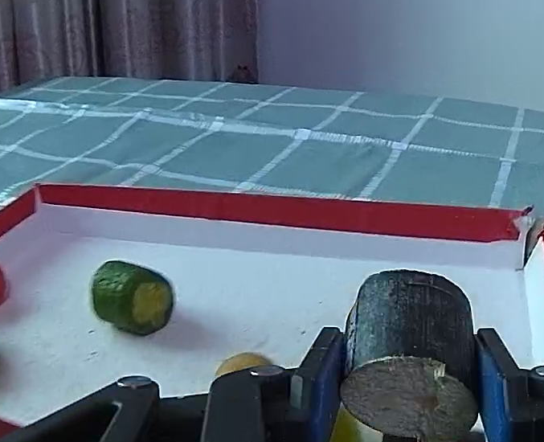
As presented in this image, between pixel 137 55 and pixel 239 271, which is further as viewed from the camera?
pixel 137 55

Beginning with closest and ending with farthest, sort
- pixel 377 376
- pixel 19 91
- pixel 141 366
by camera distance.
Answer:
pixel 377 376
pixel 141 366
pixel 19 91

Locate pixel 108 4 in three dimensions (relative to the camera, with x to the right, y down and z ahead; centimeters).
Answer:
(-34.7, -42.7, 113.8)

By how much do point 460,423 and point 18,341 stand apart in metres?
0.244

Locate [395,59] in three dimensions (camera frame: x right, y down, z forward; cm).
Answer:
(25.8, -34.7, 123.9)

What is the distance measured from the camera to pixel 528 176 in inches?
17.28

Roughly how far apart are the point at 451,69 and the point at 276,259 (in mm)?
946

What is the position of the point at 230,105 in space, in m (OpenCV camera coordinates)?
(-0.048, -0.126, 0.656)

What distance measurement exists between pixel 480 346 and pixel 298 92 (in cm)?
60.1

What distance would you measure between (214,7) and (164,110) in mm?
878

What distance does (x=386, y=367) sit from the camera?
122mm

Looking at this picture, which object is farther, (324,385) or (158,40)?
(158,40)

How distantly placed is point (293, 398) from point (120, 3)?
117.5 cm

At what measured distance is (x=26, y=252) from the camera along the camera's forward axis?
1.233 ft

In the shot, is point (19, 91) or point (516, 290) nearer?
point (516, 290)

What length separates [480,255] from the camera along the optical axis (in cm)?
31.8

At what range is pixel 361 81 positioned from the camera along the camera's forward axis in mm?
1318

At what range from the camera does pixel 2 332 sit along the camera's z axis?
11.70 inches

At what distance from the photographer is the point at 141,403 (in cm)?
8.9

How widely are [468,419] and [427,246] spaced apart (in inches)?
8.36

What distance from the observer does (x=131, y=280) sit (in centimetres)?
28.3

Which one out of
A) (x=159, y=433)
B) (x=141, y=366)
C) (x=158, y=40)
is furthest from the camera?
(x=158, y=40)

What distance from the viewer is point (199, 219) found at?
36.2 centimetres
